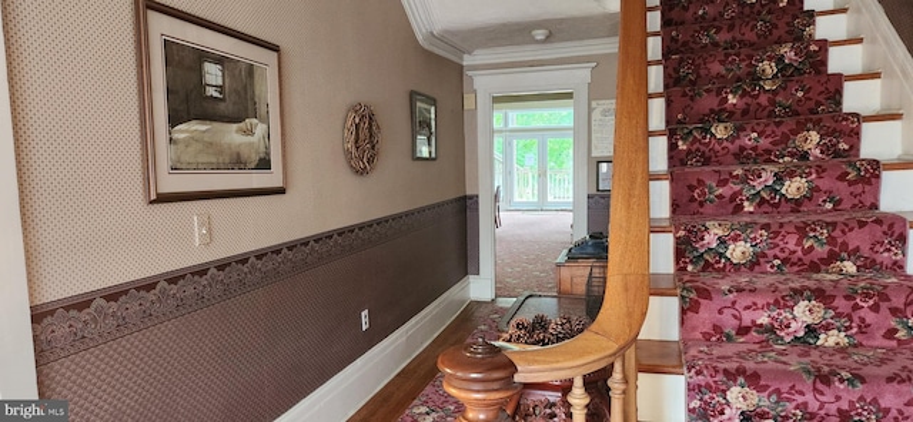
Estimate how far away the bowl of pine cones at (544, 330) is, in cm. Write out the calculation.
Opposite edges: (499, 340), (589, 321)
True size ≈ 31.9 cm
Size in pixels = √((589 - 499)² + (340 - 321)²) = 92 px
Focal length ≈ 540 px
Distance from the camera = focal length · true size / size in pixels = 540 · 31.9 / 92 = 187.2 cm
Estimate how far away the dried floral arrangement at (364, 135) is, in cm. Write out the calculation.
Opposite edges: (362, 102), (362, 176)
True size ≈ 39.6 cm
Size in pixels = 176 - 102 = 74 px
Distance from the camera = focal length · true size / size in pixels = 540 · 39.6 / 74 = 289.0 cm
